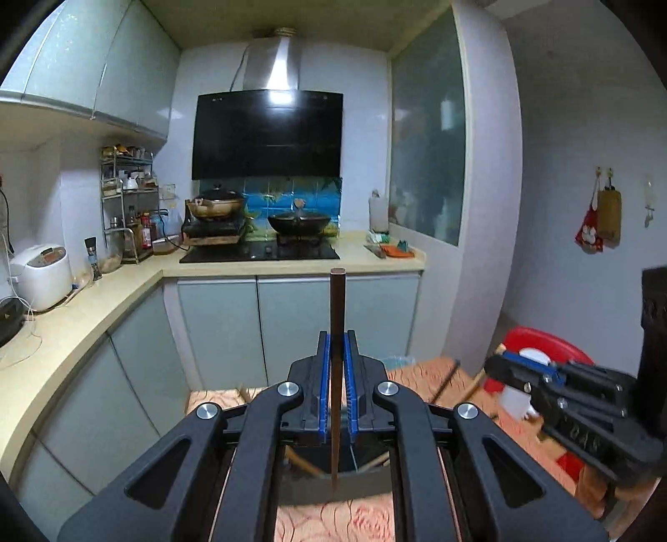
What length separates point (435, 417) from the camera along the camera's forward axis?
0.226ft

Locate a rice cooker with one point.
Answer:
[41, 274]

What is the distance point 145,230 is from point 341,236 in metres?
1.175

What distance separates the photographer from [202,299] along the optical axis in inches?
40.03

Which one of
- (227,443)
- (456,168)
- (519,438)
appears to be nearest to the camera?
(227,443)

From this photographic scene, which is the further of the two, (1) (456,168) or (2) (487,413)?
(1) (456,168)

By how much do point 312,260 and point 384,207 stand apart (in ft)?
2.223

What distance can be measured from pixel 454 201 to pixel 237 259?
3.100 feet

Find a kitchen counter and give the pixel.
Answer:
(104,291)

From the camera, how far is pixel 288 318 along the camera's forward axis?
3.687 ft

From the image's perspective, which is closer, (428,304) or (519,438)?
(519,438)

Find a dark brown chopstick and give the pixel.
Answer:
[336, 316]

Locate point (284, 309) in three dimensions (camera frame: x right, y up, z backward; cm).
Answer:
(-21.1, -14.1, -110.5)

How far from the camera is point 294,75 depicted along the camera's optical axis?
1143mm

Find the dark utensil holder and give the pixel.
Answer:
(328, 483)

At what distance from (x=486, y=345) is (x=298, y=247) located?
1067mm

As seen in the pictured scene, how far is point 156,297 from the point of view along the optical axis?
0.904 m

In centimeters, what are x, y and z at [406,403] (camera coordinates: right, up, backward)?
(2.3, -4.0, -7.1)

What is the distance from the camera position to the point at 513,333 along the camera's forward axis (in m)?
0.790

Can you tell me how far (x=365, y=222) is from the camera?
1625mm

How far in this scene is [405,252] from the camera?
1233 mm
